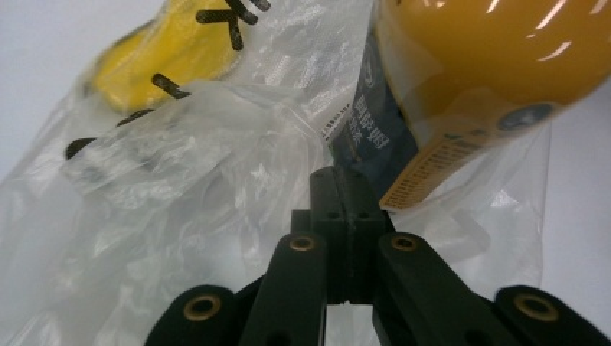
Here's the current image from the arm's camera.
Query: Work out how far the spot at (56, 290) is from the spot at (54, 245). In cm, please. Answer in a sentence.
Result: Measured in 3D, the distance from the spot at (56, 290) to the spot at (54, 245) is 2.2 cm.
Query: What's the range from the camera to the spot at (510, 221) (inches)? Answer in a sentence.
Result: The estimated depth of the spot at (510, 221) from the camera is 7.6 in.
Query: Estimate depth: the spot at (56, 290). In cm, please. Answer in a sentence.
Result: The distance between the lens and the spot at (56, 290) is 12.7 cm.
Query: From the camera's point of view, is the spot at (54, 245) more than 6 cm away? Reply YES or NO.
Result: YES
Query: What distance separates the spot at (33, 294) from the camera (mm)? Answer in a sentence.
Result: The spot at (33, 294) sits 125 mm from the camera.
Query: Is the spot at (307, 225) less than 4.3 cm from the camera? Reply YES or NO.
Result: NO
